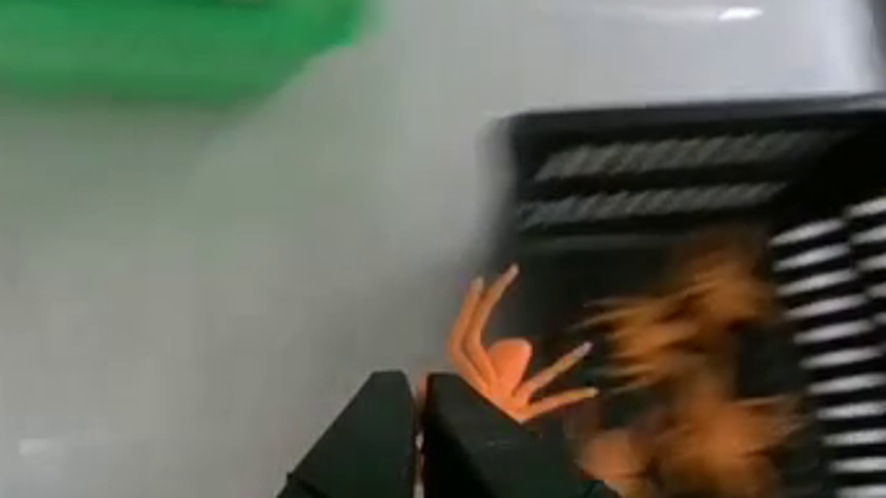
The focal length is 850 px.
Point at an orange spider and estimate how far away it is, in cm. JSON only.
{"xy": [727, 434], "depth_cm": 21.1}
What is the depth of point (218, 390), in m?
0.20
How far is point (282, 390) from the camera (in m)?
0.20
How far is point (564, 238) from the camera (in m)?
0.22
